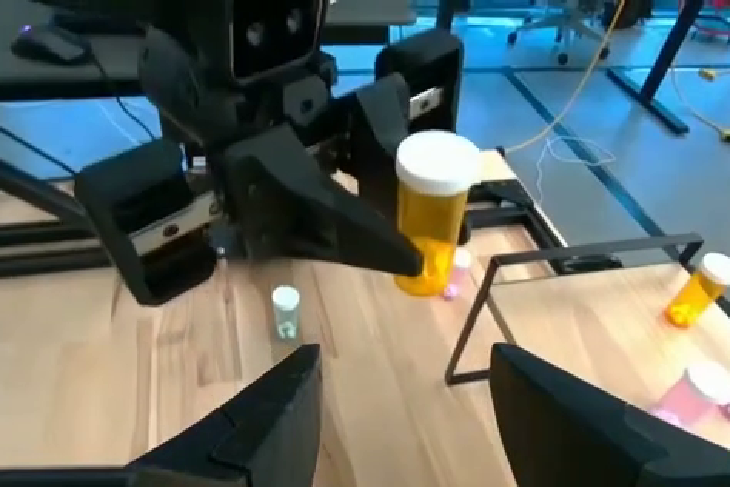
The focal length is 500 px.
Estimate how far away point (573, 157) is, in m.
2.45
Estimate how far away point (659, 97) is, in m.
2.96
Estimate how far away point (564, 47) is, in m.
3.27
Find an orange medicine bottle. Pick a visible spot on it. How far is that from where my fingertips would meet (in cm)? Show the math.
Where the fingertips would meet: at (414, 361), depth ≈ 10.9 cm
Orange medicine bottle: at (715, 276), depth ≈ 36.2 cm
Ahead = object depth − fingertip depth = 36.2 − 10.9 = 25.3 cm
Right of the fingertips ≈ 24.6 cm
Down from the fingertips ≈ -1.9 cm
Total distance = √(ahead² + right² + down²) = √(25.3² + 24.6² + (-1.9)²) = 35.3 cm
